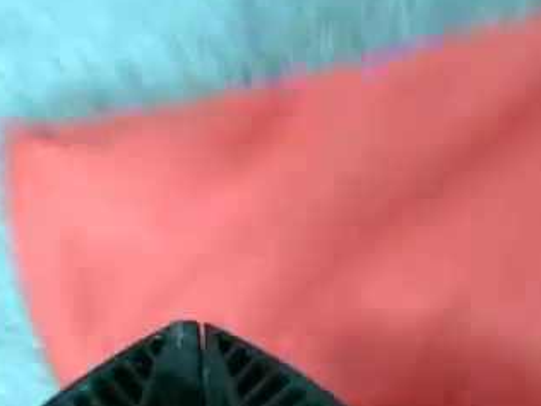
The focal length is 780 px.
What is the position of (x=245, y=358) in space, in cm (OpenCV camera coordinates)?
(-0.4, 2.5, 12.3)

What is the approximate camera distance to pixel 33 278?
0.188m

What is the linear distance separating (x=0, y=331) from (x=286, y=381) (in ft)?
0.344

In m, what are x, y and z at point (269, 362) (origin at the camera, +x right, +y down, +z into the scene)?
(0.000, 0.024, 0.118)

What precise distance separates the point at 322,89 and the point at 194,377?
8.8cm

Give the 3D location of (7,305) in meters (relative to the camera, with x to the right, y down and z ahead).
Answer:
(-0.066, 0.026, 0.192)

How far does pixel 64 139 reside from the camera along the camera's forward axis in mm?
187

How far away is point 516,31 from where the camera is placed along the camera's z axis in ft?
0.606

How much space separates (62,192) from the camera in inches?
7.28

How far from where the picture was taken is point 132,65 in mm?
187

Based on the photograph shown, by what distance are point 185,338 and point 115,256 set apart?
6.1cm

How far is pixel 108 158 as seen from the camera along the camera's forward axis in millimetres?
185

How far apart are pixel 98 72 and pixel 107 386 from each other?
0.097 meters

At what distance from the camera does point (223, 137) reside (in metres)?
0.185

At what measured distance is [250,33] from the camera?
7.33 inches

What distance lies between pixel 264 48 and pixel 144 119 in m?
0.033

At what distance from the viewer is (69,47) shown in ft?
0.613

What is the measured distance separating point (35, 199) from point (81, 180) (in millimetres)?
12
